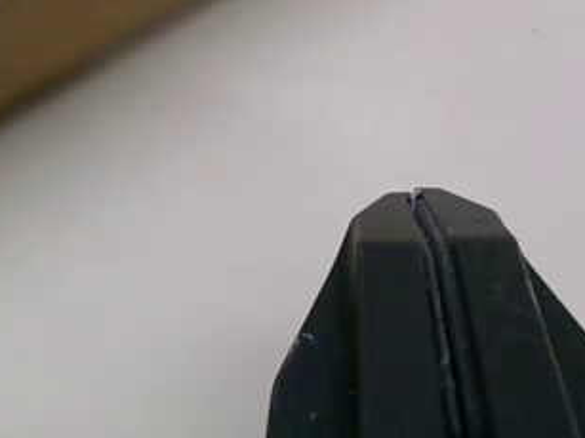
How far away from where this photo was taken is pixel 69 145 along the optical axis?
124mm

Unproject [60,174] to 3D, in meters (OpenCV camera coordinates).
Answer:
(-0.037, -0.007, 0.122)

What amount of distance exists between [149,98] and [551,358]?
88 mm

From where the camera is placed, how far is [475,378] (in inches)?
2.44

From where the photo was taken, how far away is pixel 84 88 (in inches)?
5.16

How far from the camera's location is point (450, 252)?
0.235 feet

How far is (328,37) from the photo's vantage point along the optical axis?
0.458 ft

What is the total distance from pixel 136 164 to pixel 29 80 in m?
0.02

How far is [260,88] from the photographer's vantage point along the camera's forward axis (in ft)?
0.43

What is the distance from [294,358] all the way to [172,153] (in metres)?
0.06

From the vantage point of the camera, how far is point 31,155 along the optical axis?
0.12 m

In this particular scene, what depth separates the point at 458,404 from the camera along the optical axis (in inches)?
2.40

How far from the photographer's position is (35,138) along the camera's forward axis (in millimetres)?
125

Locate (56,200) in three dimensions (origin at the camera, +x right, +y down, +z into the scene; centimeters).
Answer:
(-3.7, -0.3, 11.9)

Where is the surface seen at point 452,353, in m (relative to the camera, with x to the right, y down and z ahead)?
(0.014, 0.011, 0.064)
